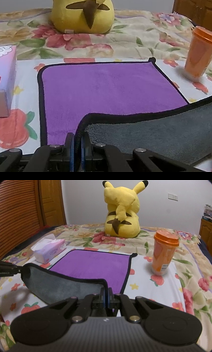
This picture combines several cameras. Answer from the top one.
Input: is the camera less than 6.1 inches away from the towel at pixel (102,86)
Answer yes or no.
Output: No.
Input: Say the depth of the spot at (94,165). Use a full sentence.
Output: The range from the camera to the spot at (94,165) is 3.8 inches.
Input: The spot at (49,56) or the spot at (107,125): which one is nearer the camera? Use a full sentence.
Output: Of the spot at (49,56) and the spot at (107,125), the shallower in depth is the spot at (107,125).
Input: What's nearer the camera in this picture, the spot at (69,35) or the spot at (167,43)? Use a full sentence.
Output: Of the spot at (69,35) and the spot at (167,43), the one in front from the camera's view is the spot at (69,35).
